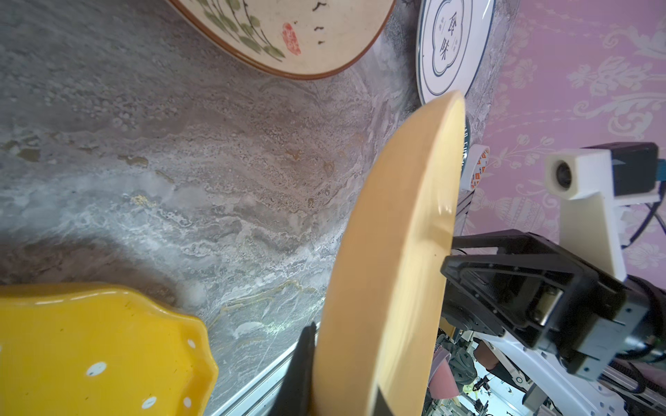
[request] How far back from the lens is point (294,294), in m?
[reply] That's 0.243 m.
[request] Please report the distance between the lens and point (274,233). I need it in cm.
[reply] Around 19.8 cm.
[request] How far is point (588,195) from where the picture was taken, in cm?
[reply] Around 16.5 cm.
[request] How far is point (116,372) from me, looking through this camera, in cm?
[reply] Somewhere near 14.0 cm.
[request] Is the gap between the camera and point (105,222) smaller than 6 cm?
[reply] No
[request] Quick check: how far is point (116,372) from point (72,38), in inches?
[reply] Roughly 6.5 in in a straight line.
